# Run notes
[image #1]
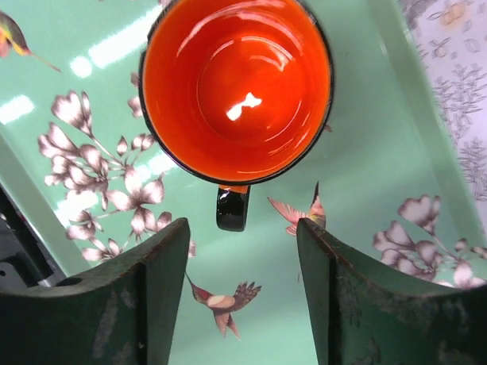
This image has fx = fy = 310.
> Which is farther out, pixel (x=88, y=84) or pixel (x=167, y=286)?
pixel (x=88, y=84)
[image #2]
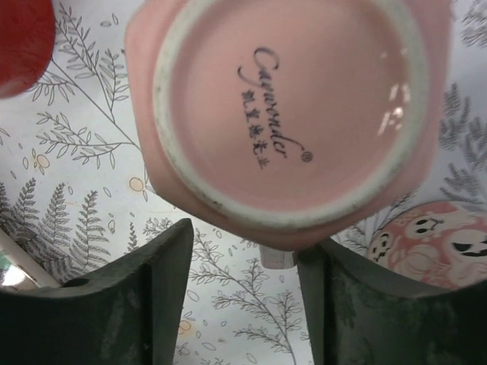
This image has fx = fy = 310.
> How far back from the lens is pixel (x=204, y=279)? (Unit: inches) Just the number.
7.9
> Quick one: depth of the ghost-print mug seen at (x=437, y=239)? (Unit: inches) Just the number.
5.8
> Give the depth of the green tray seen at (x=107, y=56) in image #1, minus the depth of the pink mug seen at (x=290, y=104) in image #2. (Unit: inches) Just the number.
6.0
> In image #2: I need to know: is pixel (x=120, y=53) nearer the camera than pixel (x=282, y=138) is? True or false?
false
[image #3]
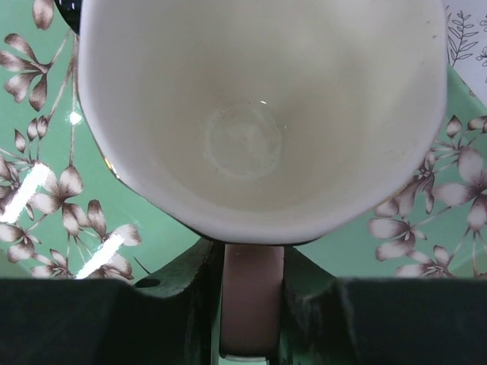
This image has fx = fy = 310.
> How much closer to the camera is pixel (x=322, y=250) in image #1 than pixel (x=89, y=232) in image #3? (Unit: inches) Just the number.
4.7
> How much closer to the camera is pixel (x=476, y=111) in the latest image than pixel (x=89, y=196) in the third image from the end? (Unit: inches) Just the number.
3.4
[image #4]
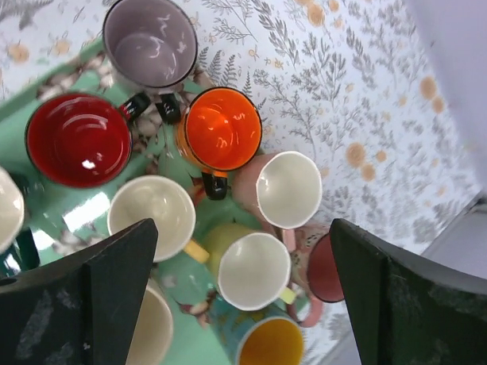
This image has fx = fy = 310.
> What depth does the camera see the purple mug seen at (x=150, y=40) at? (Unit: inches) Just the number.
14.3
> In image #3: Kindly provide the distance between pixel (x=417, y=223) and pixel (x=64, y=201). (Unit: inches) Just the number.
9.2
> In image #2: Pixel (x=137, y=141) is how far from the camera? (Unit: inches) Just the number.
6.8
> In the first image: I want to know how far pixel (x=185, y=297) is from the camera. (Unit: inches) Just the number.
10.6
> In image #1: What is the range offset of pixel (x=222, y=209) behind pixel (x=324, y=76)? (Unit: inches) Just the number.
1.2
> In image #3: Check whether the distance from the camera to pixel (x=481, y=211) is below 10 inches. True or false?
true
